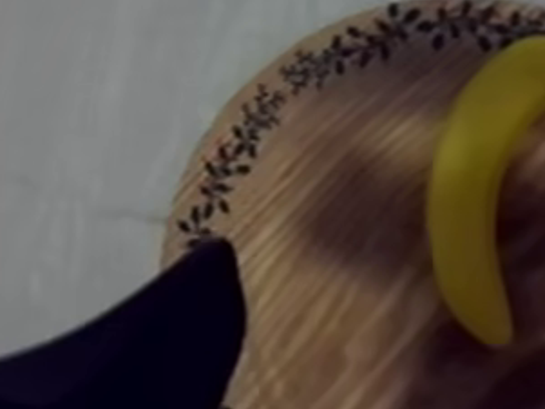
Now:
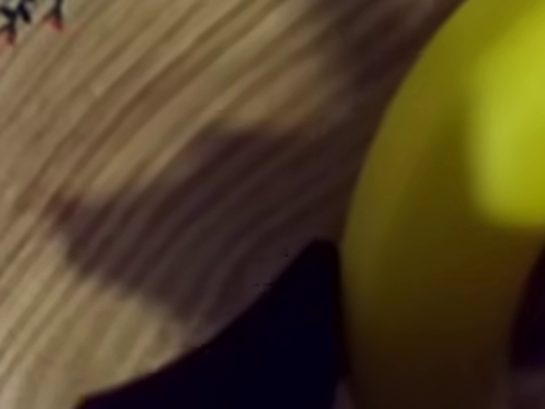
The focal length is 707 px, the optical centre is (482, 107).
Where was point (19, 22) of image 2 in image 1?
[300, 87]
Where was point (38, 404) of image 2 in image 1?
[270, 284]
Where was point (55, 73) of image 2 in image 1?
[316, 109]
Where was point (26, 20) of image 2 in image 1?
[304, 87]
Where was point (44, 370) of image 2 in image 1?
[279, 261]
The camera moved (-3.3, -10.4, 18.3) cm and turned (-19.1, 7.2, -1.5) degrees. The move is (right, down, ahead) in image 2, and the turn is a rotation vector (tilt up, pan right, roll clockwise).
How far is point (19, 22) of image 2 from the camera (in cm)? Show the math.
Same point in image 1: (300, 87)
Lens distortion: too large to triangulate
Depth ~ 12.3 cm
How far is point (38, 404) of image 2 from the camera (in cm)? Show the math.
Same point in image 1: (270, 284)
Lens distortion: too large to triangulate
Depth ~ 14.6 cm
